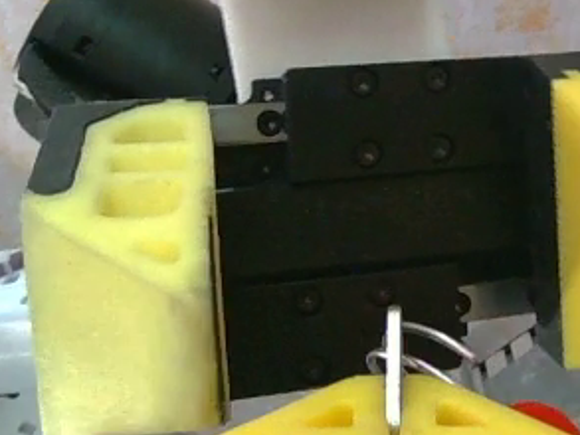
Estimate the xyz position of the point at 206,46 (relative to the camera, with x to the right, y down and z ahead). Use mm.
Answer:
(-25, -52, 235)

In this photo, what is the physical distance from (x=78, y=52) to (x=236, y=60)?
7.3cm

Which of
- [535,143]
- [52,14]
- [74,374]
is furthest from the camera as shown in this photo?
[52,14]

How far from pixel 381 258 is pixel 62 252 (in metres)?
0.082

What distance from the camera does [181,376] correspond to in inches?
3.62

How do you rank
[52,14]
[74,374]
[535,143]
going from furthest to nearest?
[52,14]
[535,143]
[74,374]

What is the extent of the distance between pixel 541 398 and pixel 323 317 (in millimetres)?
509

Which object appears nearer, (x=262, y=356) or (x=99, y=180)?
(x=99, y=180)

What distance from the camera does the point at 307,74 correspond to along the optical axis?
158 mm

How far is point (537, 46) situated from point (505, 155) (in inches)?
19.76

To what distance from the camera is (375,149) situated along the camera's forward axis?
16.1 centimetres

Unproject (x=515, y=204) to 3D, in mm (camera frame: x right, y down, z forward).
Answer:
(50, -3, 166)

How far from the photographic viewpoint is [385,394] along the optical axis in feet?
0.284

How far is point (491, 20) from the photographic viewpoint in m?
0.614

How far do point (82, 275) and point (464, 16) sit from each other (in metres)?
0.568

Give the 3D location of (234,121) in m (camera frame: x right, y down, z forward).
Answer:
(-0.012, -0.021, 0.168)

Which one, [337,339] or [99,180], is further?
[337,339]

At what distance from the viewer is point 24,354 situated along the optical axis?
13.64 inches

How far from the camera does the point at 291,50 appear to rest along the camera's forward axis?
17.5 cm

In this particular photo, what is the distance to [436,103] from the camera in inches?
6.31

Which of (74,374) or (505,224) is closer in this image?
(74,374)

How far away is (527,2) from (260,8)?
1.630 feet

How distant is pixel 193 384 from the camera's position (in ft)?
0.303
